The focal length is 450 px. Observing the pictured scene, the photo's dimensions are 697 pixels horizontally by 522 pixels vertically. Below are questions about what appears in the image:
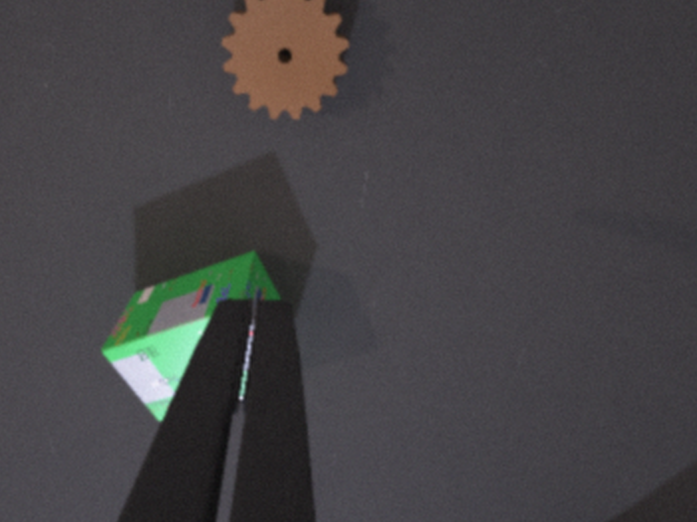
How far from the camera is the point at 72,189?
22.4 centimetres

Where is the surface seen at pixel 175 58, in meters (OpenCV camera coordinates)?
(-0.081, -0.094, 0.196)

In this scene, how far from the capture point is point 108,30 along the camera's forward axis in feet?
0.614

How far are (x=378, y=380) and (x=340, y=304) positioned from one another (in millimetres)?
68

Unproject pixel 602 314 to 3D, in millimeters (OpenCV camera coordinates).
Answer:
(146, 30, 291)

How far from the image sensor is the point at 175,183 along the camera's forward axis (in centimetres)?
22.7

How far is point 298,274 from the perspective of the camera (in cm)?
26.2

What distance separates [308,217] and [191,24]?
0.108 m

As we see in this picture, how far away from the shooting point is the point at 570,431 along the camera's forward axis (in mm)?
347

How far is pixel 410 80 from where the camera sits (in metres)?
0.211

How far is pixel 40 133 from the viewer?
20.8 cm

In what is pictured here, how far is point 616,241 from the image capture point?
10.42 inches
